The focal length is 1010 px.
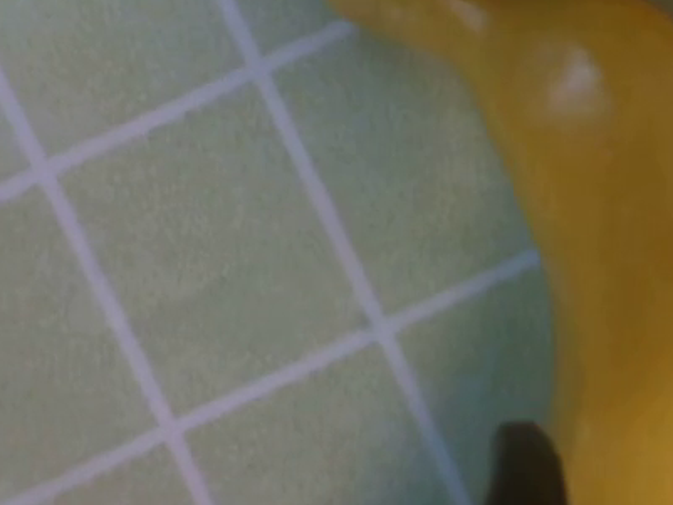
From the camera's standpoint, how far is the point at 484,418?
18.5cm

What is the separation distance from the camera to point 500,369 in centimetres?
18.5

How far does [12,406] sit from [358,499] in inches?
2.60

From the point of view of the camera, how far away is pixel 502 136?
6.44 inches

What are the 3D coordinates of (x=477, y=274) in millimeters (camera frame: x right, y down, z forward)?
(26, 4, 187)

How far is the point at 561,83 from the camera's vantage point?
0.511 ft

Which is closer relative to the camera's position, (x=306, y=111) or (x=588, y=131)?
(x=588, y=131)

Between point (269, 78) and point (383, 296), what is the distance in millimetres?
45

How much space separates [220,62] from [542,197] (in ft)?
0.222

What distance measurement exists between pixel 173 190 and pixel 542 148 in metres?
0.071

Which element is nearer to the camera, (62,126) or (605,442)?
(605,442)

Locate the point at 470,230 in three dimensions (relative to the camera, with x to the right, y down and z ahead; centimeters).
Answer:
(2.5, -0.4, 18.7)

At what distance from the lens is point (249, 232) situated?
190 millimetres

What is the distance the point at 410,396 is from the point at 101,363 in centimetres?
5.7

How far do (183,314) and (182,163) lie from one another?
0.028m

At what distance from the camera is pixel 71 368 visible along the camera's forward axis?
0.191 metres

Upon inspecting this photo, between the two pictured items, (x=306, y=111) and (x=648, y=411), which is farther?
(x=306, y=111)

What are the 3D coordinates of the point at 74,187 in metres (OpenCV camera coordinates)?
(-0.048, -0.012, 0.193)

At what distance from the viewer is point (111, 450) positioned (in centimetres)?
19.0

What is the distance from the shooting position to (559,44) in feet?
0.511

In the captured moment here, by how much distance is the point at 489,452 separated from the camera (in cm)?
18.4
